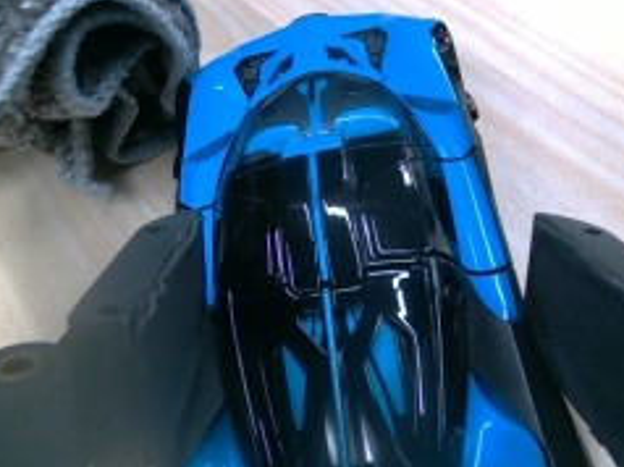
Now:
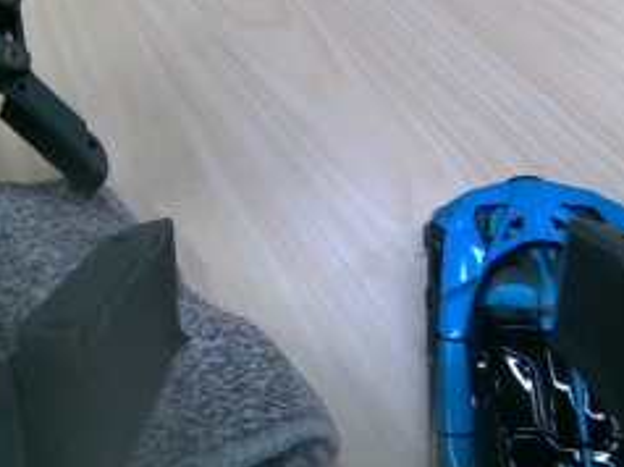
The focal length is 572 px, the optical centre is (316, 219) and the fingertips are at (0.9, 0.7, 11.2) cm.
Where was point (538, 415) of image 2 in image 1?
[274, 263]
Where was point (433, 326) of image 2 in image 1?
[177, 198]
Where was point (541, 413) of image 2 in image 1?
[278, 259]
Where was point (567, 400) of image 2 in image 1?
[306, 232]
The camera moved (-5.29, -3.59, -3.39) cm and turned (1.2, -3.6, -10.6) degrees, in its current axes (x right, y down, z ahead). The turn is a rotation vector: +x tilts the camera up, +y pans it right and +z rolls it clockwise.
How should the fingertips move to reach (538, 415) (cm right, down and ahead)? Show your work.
Match in image 1: (274, 263)
Lens distortion: small
With the camera's turn undone = (274, 263) rotated by (-1.2, 3.6, 10.6) degrees = (301, 270)
Shift in x = 301 - 538 = -237 px
Pixels from centre = 301 - 316 = -15 px
Depth = (focal length * move right - pixels from centre * move ahead) / shift = (572 * (-5.29) - (-15) * (-3.39)) / (-237) = (-3025.88 - 50.85) / (-237) = -3076.73 / (-237) = 13.0 cm
Right of the camera = (x - centre x) * depth / focal length = (538 - 316) * 13.0 / 572 = 5.0 cm
Down from the camera = (y - centre y) * depth / focal length = (415 - 219) * 13.0 / 572 = 4.5 cm
From the fingertips = (right, down, depth) - fingertips = (5.0, 4.5, 13.0) - (0.9, 0.7, 11.2) = (4.1, 3.8, 1.8) cm
Between the fingers? no
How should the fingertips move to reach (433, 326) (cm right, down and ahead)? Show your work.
Match in image 1: (177, 198)
Lens distortion: small
With the camera's turn undone = (177, 198) rotated by (-1.2, 3.6, 10.6) degrees = (219, 189)
Shift in x = 219 - 433 = -214 px
Pixels from centre = 219 - 316 = -97 px
Depth = (focal length * move right - pixels from centre * move ahead) / shift = (572 * (-5.29) - (-97) * (-3.39)) / (-214) = (-3025.88 - 328.83) / (-214) = -3354.71 / (-214) = 15.7 cm
Right of the camera = (x - centre x) * depth / focal length = (433 - 316) * 15.7 / 572 = 3.2 cm
Down from the camera = (y - centre y) * depth / focal length = (326 - 219) * 15.7 / 572 = 2.9 cm
From the fingertips = (right, down, depth) - fingertips = (3.2, 2.9, 15.7) - (0.9, 0.7, 11.2) = (2.3, 2.2, 4.5) cm
Between the fingers? no
